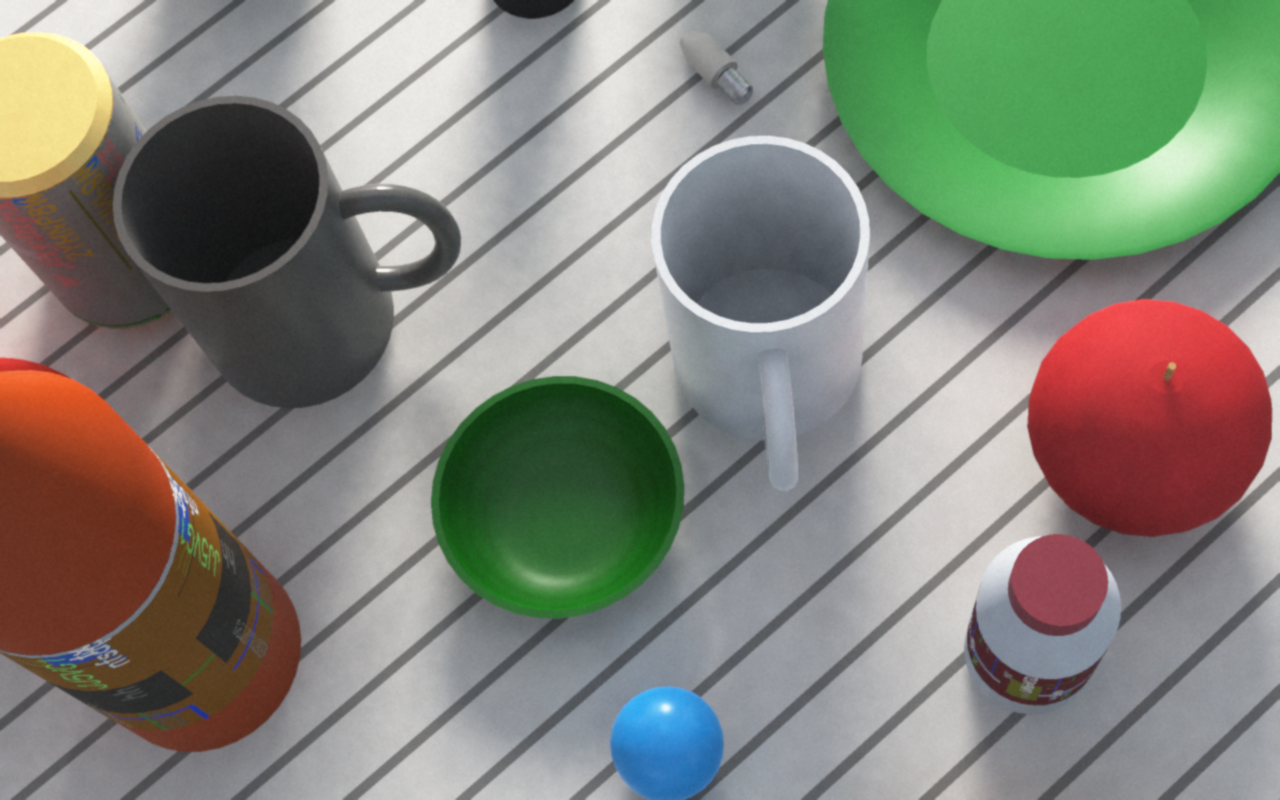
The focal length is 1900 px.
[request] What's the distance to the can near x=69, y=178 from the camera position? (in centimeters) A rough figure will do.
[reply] around 66 cm
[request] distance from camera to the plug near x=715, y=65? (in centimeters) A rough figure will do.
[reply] around 77 cm
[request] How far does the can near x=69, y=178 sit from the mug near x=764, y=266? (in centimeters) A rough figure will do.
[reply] around 26 cm
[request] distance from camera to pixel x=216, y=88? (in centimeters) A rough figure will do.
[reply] around 80 cm
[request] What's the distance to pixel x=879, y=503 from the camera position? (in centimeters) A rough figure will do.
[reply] around 71 cm
